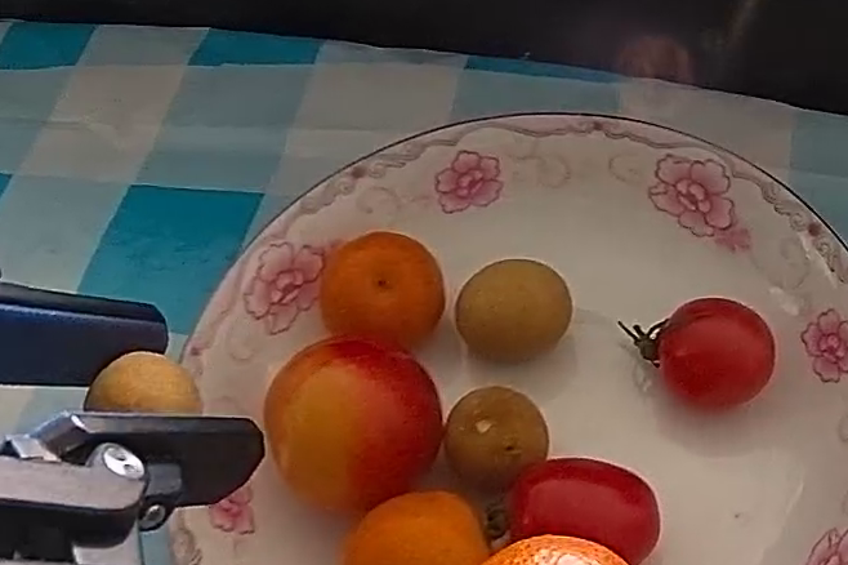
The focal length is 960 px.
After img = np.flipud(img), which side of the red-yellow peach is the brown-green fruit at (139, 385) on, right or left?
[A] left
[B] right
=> [A] left
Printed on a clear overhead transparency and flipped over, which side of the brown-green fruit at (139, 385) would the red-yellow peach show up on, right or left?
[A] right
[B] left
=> [B] left
